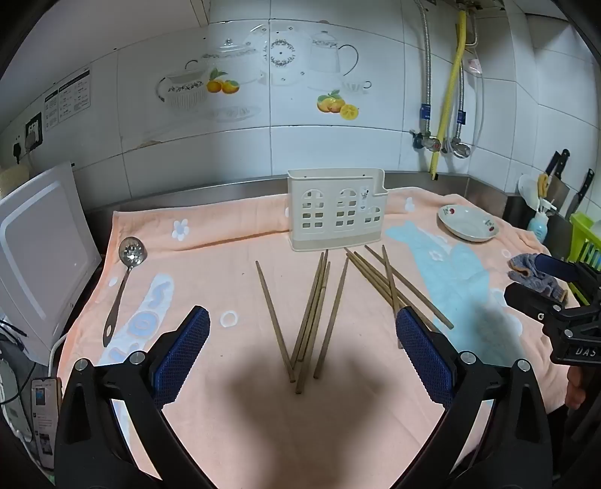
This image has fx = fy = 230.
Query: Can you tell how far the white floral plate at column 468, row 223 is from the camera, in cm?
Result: 52.5 cm
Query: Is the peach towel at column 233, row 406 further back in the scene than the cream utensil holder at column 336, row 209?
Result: no
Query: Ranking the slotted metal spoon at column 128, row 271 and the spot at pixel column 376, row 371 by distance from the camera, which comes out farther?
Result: the slotted metal spoon at column 128, row 271
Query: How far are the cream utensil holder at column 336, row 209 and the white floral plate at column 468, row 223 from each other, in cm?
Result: 41.9 cm
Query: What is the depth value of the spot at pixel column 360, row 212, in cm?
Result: 42.0 cm
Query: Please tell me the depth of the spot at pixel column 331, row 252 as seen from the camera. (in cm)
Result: 43.4 cm
